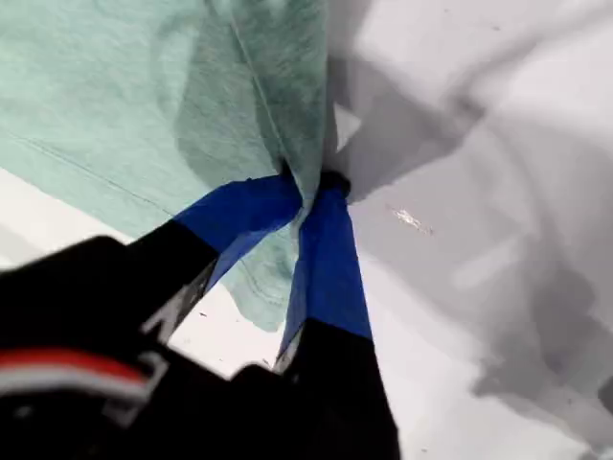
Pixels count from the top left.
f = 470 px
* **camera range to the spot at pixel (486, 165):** 0.140 m.
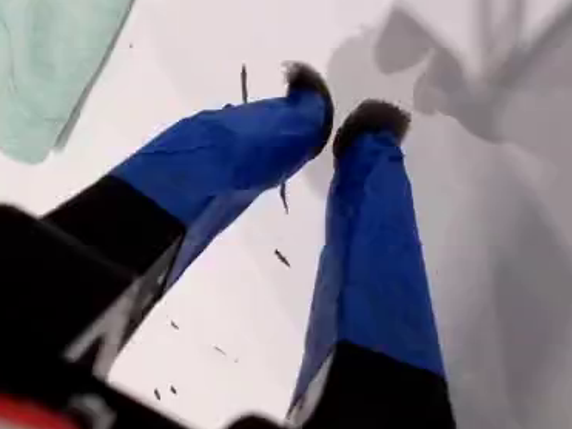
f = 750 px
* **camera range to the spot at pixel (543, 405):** 0.178 m.
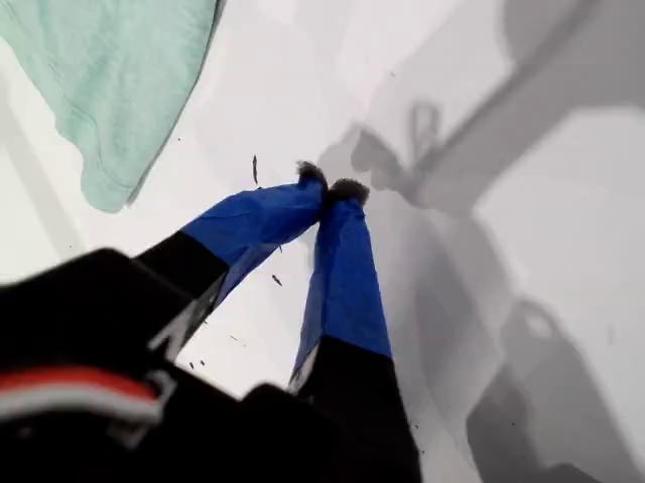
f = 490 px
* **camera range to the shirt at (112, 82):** 0.241 m.
